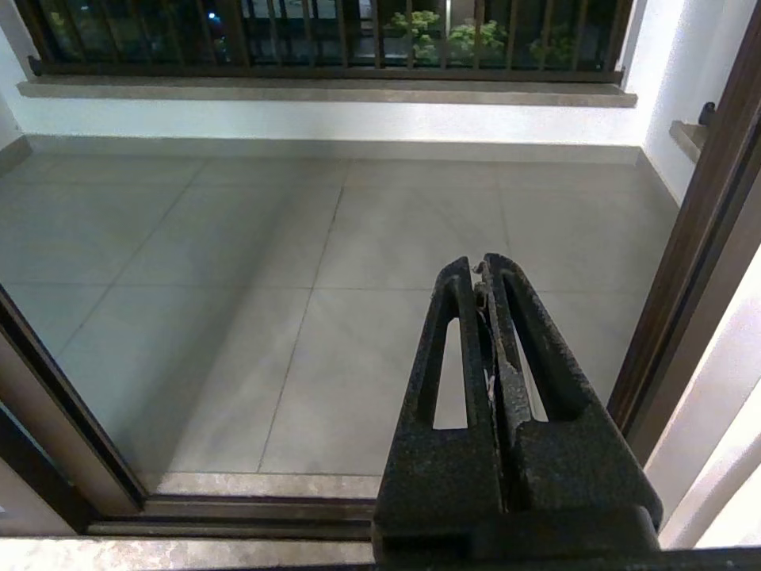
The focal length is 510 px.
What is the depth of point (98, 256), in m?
1.526
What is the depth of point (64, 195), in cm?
173.7
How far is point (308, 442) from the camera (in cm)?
111.0
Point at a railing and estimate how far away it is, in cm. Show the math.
Location: (490, 40)
Edge pixels: (34, 41), (621, 41)
Apparent size = 621 - 34 = 587 px
Physical size ~ 230.9 cm
Distance from the camera = focal length * physical size / apparent size = 510 * 230.9 / 587 = 200.6 cm
